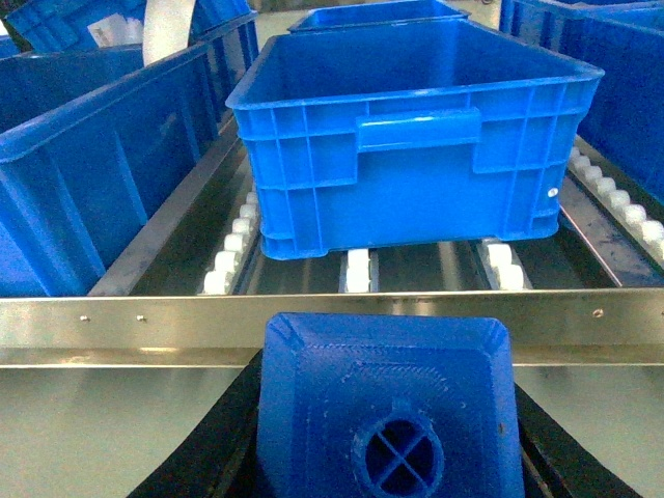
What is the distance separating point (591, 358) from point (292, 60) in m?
0.618

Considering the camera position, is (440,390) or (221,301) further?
(221,301)

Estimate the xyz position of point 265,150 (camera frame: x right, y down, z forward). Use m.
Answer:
(-0.067, -0.095, 0.368)

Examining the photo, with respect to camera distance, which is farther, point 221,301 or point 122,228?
point 122,228

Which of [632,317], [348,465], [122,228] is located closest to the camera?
[348,465]

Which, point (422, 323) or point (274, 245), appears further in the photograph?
point (274, 245)

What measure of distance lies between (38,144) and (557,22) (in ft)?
2.599

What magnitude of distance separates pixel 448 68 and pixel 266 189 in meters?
0.490

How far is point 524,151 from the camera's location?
373 mm

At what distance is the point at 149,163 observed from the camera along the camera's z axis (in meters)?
0.515

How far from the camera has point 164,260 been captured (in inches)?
17.59

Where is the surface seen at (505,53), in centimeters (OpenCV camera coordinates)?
(20.5, -25.6, 51.7)

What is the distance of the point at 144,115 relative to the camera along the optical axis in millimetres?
500

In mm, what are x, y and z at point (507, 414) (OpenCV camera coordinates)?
(27, 25, 66)

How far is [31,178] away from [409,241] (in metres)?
0.336

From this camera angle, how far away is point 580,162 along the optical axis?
0.604 metres

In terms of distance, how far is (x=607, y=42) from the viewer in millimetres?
570

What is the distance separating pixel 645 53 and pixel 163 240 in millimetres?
596

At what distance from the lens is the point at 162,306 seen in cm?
37.9

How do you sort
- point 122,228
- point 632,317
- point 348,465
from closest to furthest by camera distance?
point 348,465, point 632,317, point 122,228

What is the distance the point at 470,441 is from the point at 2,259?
444 millimetres

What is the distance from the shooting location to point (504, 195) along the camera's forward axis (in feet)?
1.313

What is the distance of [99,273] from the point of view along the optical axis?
1.353 feet
